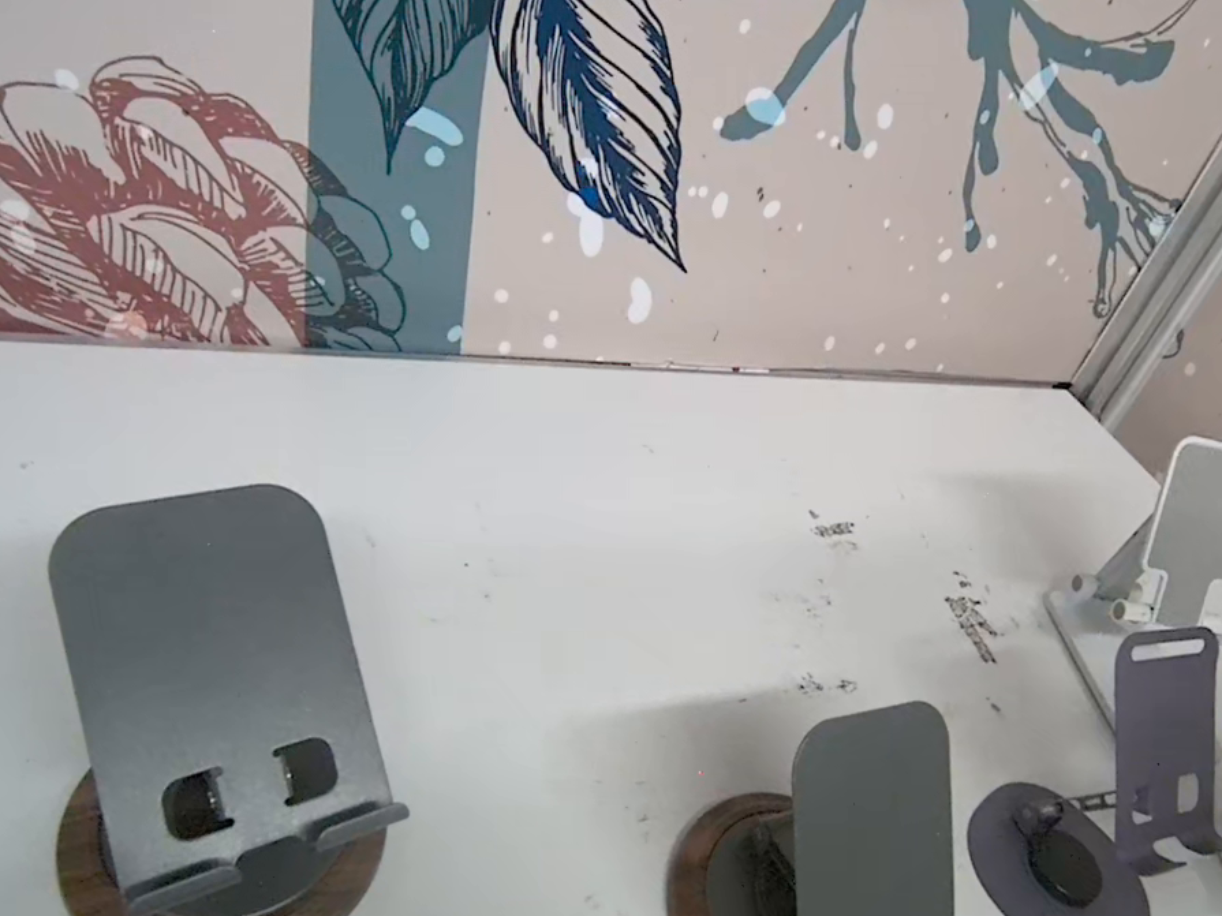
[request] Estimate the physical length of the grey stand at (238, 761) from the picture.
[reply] 12.0cm
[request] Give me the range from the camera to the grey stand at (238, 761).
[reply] 25.1cm
